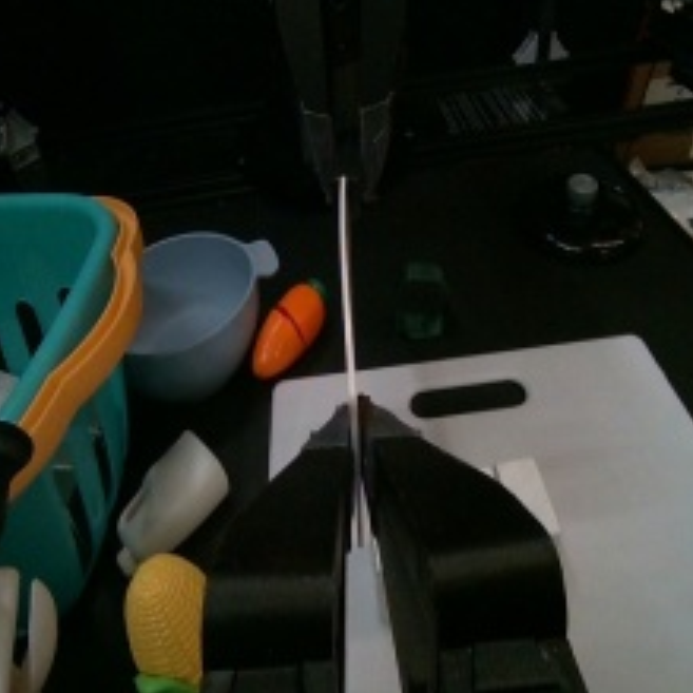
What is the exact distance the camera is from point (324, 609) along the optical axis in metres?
0.07

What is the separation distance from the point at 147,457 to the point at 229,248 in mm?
126

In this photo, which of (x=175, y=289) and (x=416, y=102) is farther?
(x=416, y=102)

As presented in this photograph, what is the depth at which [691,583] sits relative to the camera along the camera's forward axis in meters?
0.24

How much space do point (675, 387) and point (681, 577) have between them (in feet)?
0.35

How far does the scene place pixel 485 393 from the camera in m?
0.32

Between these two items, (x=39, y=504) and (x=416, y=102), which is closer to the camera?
(x=39, y=504)

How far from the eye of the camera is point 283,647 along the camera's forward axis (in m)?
0.07

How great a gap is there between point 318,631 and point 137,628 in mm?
141

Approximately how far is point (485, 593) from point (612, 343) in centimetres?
31.5

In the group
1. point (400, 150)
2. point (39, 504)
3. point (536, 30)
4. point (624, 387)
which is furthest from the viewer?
point (536, 30)

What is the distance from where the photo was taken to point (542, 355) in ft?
1.10

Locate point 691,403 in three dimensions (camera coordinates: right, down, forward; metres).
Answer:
(0.213, 0.026, 0.303)

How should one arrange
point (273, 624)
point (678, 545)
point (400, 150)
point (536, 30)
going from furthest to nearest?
point (536, 30), point (400, 150), point (678, 545), point (273, 624)

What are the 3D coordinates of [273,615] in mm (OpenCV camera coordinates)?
(-10, 28, 70)

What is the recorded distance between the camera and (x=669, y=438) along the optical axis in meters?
0.29

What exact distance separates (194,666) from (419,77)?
1.888ft

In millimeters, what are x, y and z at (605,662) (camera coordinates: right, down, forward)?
(115, 106, 218)

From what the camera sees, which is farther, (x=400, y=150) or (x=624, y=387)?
(x=400, y=150)

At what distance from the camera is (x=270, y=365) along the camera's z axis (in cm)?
33.0

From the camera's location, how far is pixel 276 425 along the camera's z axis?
1.026 ft

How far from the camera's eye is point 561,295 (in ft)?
1.23

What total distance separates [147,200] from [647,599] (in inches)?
19.06
